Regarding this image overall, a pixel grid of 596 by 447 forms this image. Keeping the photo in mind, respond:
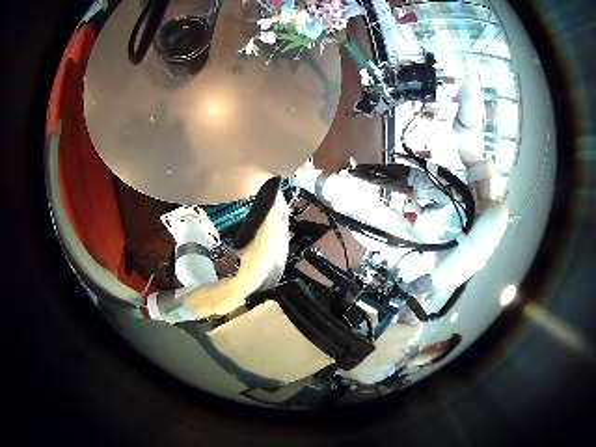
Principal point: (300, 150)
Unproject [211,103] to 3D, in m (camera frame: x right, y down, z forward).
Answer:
(-0.209, -0.114, 0.287)

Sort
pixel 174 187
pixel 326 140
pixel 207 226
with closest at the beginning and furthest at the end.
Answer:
pixel 174 187 → pixel 207 226 → pixel 326 140

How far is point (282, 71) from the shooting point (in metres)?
0.395

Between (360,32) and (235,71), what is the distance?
3.075m

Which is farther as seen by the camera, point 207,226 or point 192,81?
point 207,226

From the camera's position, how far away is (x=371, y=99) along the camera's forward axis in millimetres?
360

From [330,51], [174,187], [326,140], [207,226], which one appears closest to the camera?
[174,187]

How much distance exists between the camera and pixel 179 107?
0.242 meters

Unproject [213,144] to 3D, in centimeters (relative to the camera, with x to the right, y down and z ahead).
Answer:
(-20.8, -1.7, 30.3)

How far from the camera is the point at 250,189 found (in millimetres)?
375

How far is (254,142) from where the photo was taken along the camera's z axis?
36.9cm

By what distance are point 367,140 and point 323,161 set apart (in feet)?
4.112

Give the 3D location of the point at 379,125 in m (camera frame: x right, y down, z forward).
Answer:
(1.687, -0.556, 2.757)

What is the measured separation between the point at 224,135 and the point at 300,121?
244 mm

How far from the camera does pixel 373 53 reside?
8.032ft

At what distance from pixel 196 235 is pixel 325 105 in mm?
595

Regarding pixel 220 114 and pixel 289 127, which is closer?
pixel 220 114

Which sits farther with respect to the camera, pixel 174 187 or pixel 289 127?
pixel 289 127

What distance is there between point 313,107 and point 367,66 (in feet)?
0.748

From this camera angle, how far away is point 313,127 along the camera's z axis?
503 millimetres

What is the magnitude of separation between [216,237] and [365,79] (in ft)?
2.237

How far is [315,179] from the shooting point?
47.9cm

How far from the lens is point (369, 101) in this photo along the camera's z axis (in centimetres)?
36.3
